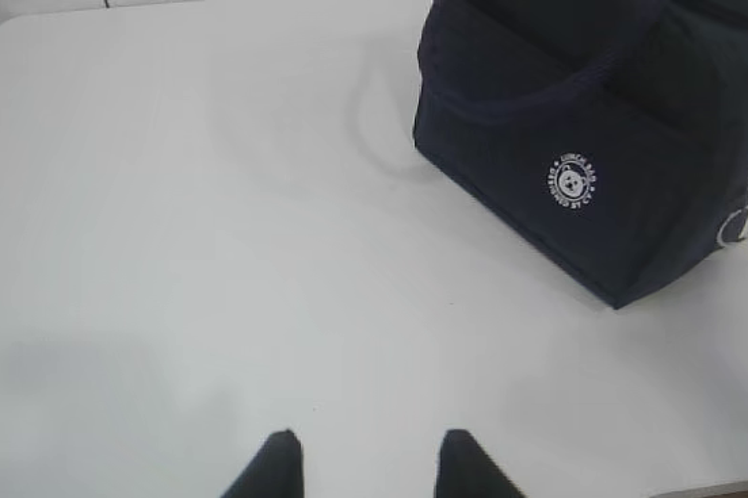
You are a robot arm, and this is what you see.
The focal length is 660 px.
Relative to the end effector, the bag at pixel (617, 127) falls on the right.
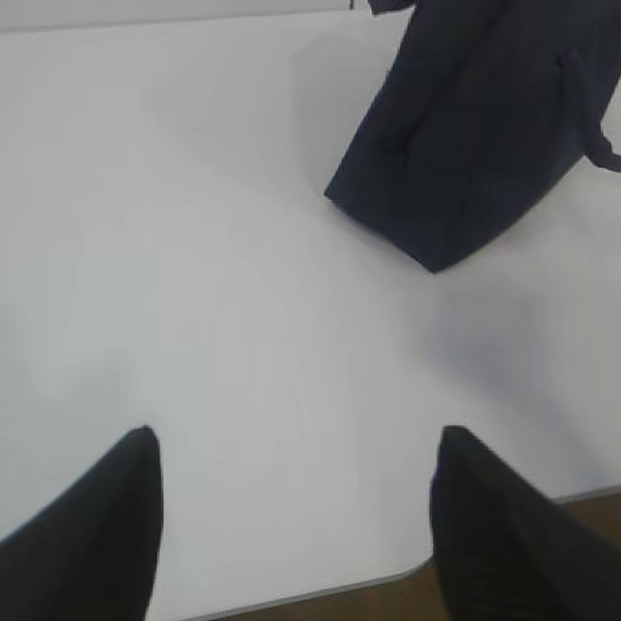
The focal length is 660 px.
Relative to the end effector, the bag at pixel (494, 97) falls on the right.
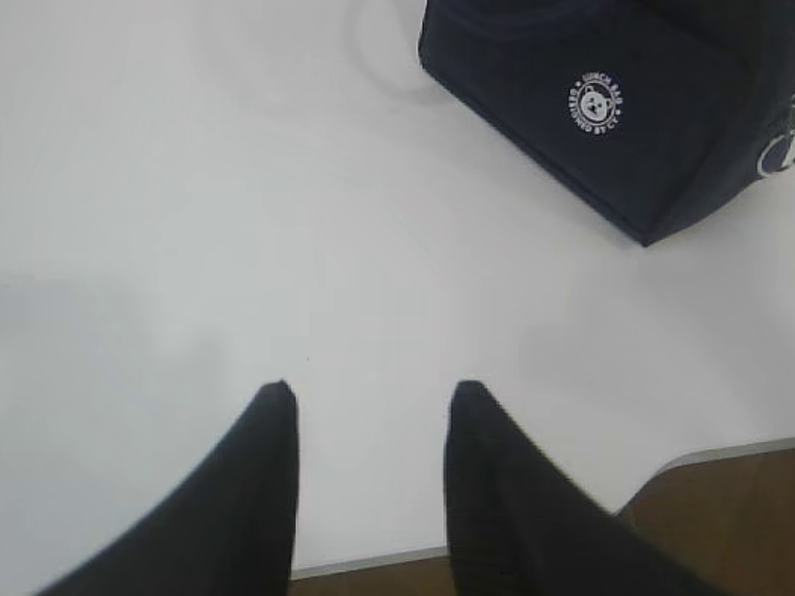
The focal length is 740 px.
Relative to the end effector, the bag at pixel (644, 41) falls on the right.
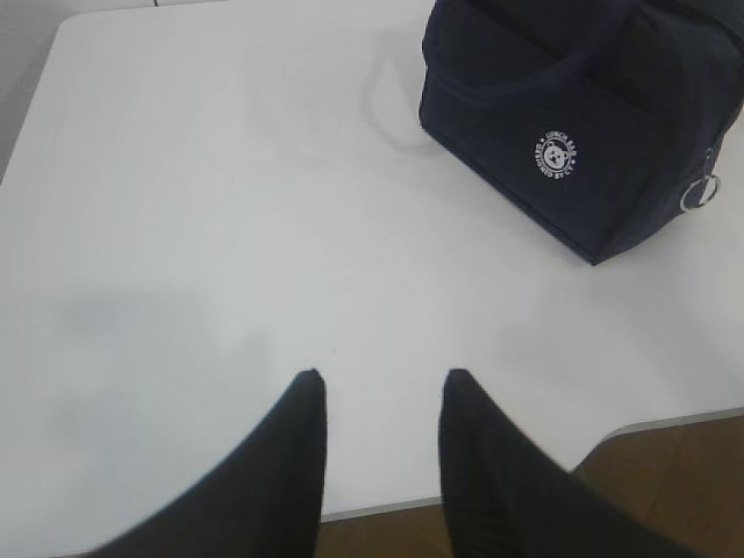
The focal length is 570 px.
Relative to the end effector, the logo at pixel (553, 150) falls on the right.
